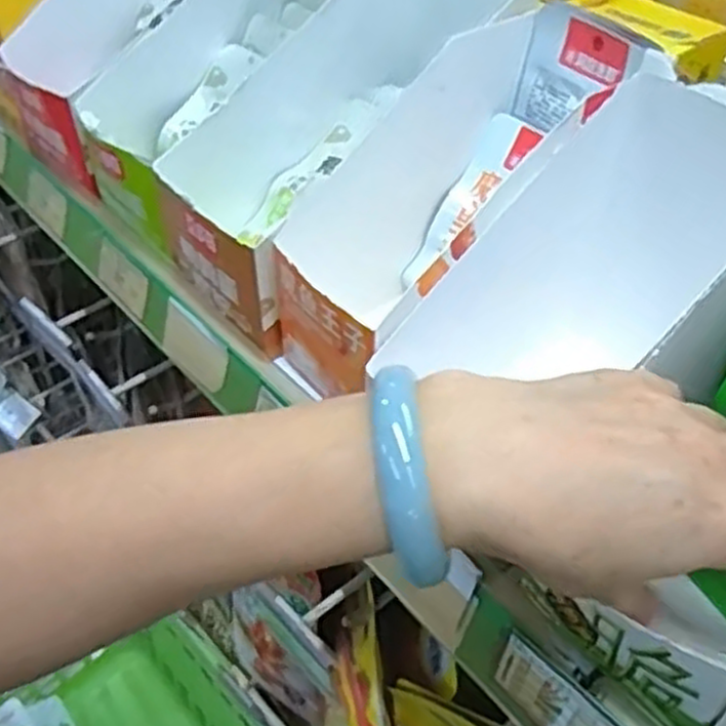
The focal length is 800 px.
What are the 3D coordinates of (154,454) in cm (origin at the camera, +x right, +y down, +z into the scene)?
(-6.2, 2.7, 24.0)

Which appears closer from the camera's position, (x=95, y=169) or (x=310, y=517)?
(x=310, y=517)

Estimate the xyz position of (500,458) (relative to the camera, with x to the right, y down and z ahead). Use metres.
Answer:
(0.039, 0.027, 0.223)

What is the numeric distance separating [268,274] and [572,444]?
0.211 m

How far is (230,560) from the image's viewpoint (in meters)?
0.231

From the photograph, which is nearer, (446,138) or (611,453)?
(611,453)

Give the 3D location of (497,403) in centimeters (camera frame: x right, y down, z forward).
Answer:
(4.0, 1.2, 23.5)

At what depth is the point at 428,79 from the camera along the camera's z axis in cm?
39.4

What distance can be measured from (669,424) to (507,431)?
5.8cm

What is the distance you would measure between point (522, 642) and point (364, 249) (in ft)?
0.709

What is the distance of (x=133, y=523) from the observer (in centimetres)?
23.0

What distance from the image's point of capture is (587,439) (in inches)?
9.14

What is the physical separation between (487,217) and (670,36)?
0.187 m

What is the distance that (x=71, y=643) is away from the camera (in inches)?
9.93

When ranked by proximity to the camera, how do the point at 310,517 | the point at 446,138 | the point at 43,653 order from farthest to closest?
the point at 446,138 > the point at 43,653 > the point at 310,517

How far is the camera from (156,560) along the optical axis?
23.0 centimetres

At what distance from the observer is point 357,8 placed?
46.5 cm

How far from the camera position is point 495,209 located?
0.344 m

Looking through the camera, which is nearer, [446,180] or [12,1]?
[446,180]

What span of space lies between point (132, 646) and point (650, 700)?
98.1 cm

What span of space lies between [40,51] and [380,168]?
0.309 metres

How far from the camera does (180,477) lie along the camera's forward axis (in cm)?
23.3

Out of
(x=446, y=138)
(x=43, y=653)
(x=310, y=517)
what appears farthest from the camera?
(x=446, y=138)
